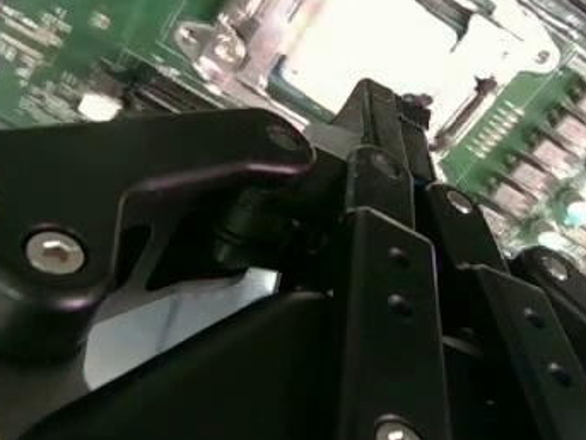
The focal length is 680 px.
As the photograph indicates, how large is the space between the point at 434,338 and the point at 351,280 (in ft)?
0.04

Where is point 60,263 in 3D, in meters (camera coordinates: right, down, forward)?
(-0.024, 0.004, 0.072)

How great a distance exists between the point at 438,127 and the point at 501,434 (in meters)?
0.14

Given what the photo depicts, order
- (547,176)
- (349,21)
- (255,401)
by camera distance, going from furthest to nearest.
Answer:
1. (547,176)
2. (349,21)
3. (255,401)

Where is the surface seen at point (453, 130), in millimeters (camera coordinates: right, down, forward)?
(52, -29, 213)

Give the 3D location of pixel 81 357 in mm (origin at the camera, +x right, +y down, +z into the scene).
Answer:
(-23, 15, 78)

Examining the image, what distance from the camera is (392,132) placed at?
0.457ft

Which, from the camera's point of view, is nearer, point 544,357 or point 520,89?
point 544,357

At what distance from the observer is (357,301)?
0.08m

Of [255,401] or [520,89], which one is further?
[520,89]

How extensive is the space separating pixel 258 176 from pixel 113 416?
0.05m

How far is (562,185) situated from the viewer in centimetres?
22.6

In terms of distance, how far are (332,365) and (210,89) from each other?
0.505 feet

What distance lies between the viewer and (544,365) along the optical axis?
0.09m

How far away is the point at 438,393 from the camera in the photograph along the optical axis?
2.91 inches

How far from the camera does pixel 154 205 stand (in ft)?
0.30

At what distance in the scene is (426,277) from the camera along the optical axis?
0.302 feet

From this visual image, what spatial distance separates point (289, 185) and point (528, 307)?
0.134ft

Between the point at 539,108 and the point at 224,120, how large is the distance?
138 mm

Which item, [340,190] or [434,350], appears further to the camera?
[340,190]

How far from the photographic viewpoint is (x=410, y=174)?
0.422 ft

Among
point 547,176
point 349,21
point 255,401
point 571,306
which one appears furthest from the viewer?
point 547,176

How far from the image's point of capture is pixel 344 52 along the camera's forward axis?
0.652 feet
